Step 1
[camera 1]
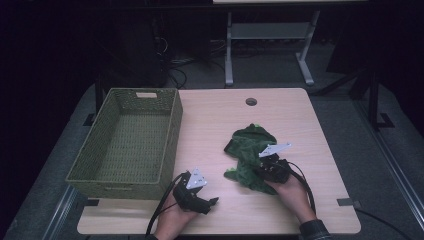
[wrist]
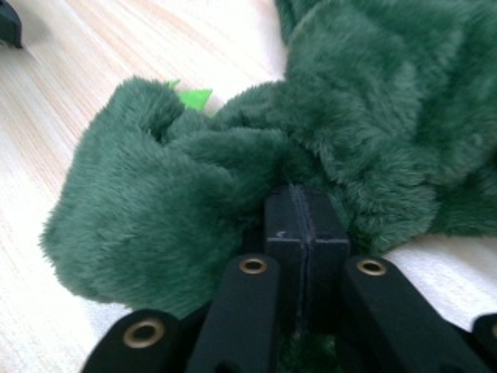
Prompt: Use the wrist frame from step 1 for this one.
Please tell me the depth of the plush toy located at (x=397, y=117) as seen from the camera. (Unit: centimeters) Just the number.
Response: 9.3

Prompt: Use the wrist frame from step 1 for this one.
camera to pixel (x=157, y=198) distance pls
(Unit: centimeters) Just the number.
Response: 9.6

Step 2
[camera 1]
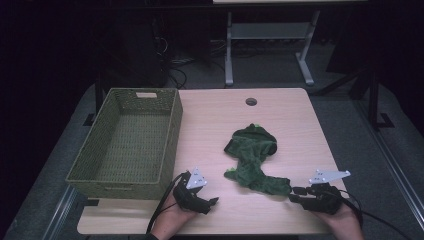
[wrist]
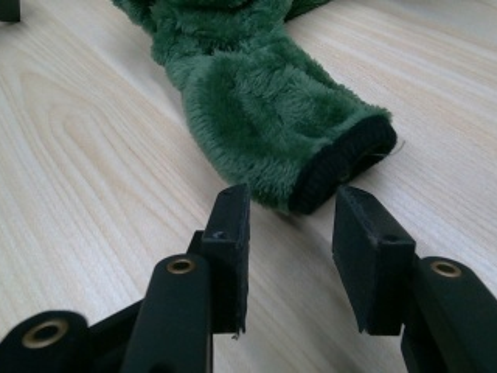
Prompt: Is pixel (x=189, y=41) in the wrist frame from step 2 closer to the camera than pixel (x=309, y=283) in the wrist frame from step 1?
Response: no

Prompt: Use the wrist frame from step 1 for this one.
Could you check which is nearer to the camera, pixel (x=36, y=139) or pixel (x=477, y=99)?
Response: pixel (x=477, y=99)

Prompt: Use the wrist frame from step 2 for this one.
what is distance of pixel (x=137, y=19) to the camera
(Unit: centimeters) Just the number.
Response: 16.8

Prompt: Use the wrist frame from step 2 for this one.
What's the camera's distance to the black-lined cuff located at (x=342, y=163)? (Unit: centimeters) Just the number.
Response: 9.7

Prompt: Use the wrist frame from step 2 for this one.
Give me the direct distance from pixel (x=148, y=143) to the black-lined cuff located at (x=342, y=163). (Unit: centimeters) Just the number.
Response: 9.5

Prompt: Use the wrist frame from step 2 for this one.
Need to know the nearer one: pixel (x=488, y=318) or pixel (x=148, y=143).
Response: pixel (x=488, y=318)

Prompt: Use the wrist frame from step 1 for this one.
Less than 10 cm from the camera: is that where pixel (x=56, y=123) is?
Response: no

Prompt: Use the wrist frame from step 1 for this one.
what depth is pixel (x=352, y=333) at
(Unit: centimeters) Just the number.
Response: 6.8

